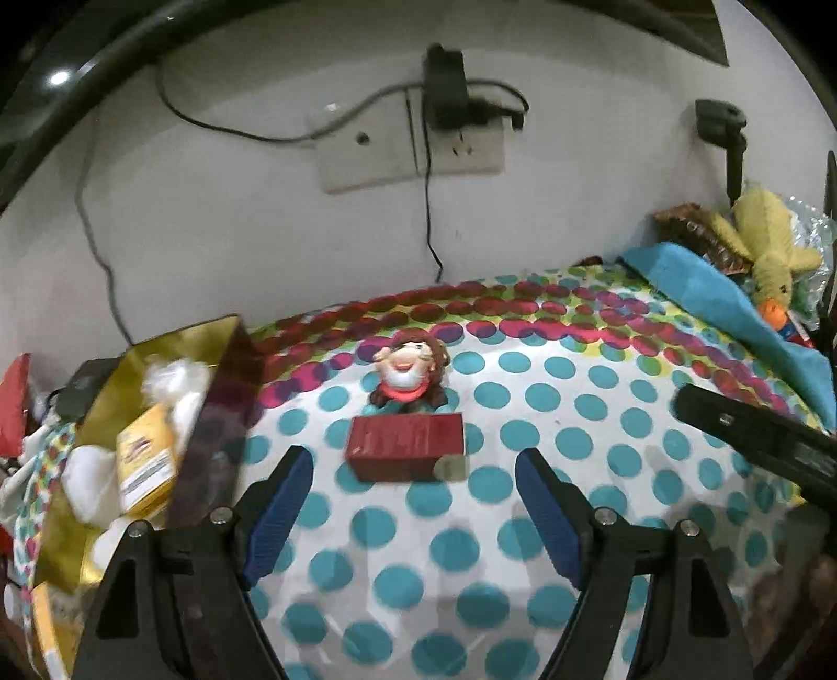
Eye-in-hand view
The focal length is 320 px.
From end to end, how long is the dark red box?
=> It's 60 millimetres long.
Need depth of the dotted cloth from the camera.
=> 131 millimetres or so.
Let me know the depth of the dark red box.
=> It's roughly 157 millimetres from the lens.
